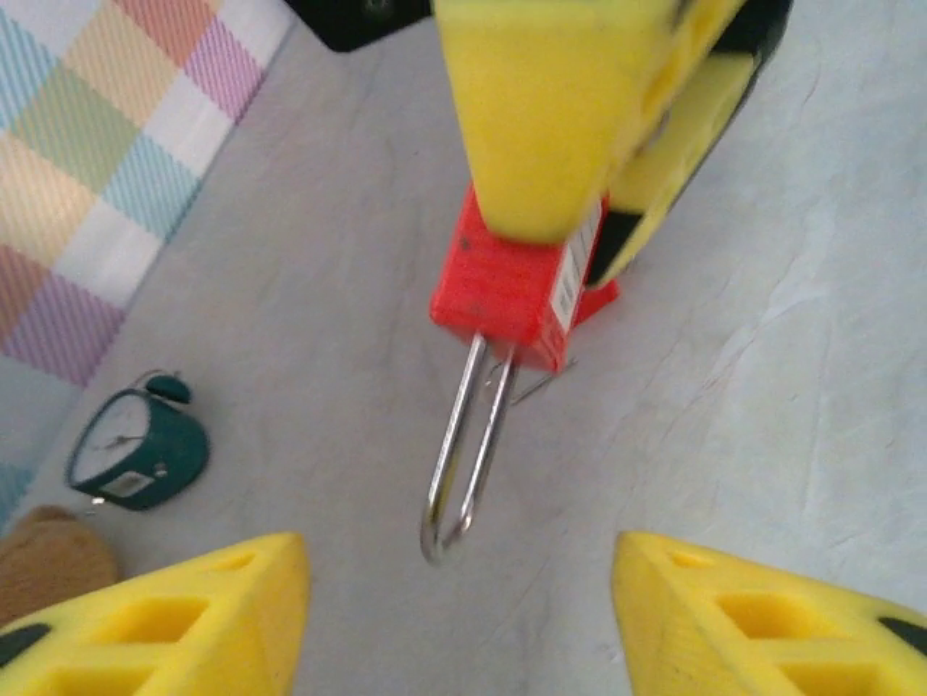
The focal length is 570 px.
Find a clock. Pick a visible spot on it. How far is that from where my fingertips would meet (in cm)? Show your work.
Where the fingertips would meet: at (460, 565), depth ≈ 9.3 cm
Clock: at (139, 453), depth ≈ 39.8 cm
Forward = object depth - fingertip depth = 39.8 - 9.3 = 30.5 cm
Right of the fingertips ≈ -22.3 cm
Down from the fingertips ≈ 3.7 cm
Straight-line distance = √(forward² + right² + down²) = √(30.5² + (-22.3)² + 3.7²) = 38.0 cm
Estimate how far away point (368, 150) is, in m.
0.540
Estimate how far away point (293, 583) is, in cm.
8.8
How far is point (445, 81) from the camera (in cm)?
53.7
